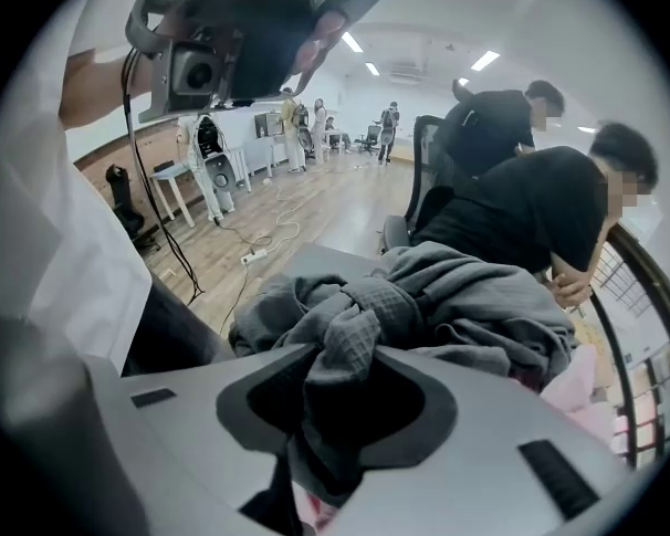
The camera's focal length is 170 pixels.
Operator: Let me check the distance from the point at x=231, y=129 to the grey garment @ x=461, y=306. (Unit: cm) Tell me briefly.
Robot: The estimated distance from the grey garment @ x=461, y=306 to the point at x=231, y=129 is 350.9 centimeters.
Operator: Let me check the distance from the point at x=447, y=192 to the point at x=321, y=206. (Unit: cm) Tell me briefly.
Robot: The estimated distance from the point at x=321, y=206 to the point at x=447, y=192 is 160.5 centimeters.
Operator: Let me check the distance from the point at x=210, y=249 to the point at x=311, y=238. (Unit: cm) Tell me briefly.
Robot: The estimated distance from the point at x=311, y=238 to the point at x=210, y=249 is 97.2 centimeters.
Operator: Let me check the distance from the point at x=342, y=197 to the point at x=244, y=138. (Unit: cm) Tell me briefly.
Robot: The estimated distance from the point at x=244, y=138 to the point at x=342, y=197 is 219.3 centimeters.
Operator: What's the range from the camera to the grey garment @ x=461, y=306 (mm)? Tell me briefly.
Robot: Looking through the camera, the grey garment @ x=461, y=306 is about 111 millimeters away.
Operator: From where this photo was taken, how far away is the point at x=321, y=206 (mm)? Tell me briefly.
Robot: The estimated depth of the point at x=321, y=206 from the camera is 1983 millimeters.
